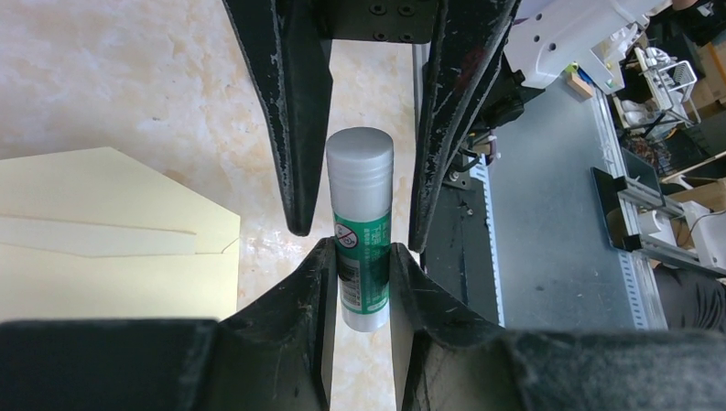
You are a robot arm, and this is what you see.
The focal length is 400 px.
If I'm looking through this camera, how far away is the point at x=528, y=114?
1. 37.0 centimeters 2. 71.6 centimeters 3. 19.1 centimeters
2
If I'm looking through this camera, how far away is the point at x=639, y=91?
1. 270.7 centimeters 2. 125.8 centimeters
1
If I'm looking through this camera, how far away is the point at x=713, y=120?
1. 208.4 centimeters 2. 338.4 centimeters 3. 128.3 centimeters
2
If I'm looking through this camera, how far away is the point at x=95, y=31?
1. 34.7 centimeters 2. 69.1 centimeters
1
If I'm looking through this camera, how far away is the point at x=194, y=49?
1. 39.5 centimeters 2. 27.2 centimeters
1
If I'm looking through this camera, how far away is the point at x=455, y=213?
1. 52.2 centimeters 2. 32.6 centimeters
1
